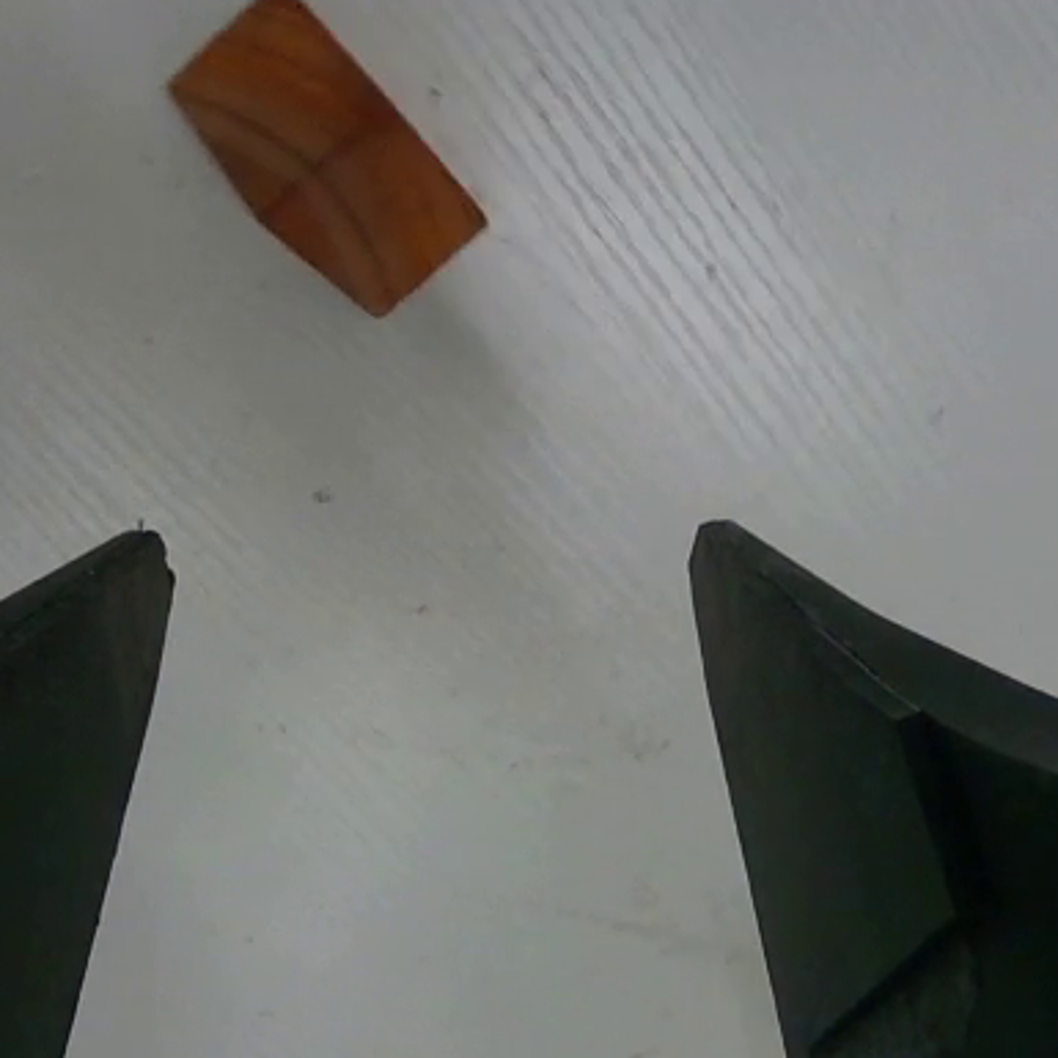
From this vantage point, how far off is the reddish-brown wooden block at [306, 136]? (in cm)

The depth is 18.0 cm.

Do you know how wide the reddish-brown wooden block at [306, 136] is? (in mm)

It's about 28 mm across.

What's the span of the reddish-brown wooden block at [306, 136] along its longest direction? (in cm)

5.8 cm, roughly.

